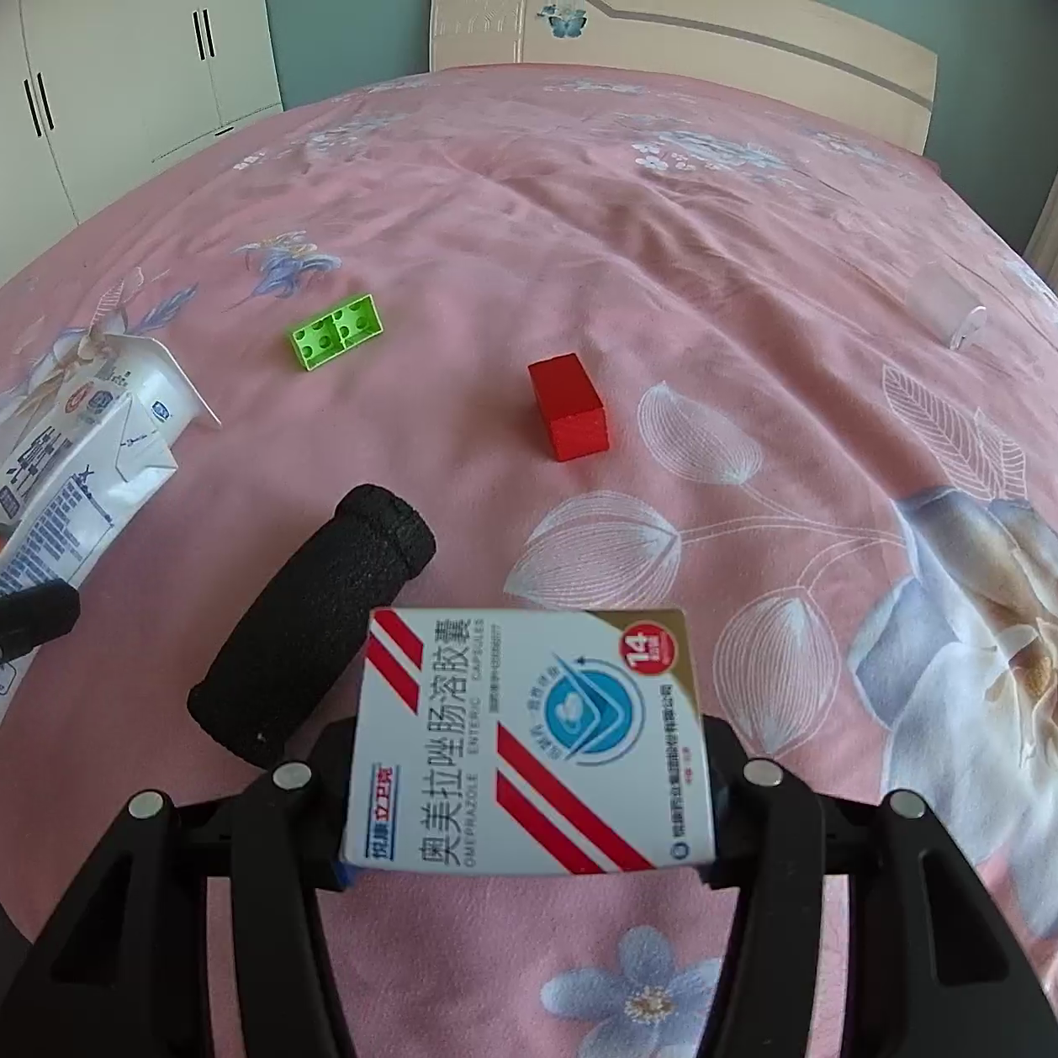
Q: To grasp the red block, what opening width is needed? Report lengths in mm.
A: 22 millimetres
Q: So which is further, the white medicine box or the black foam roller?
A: the black foam roller
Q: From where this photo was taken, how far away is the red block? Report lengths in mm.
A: 175 millimetres
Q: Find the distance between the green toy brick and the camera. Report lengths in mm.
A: 223 millimetres
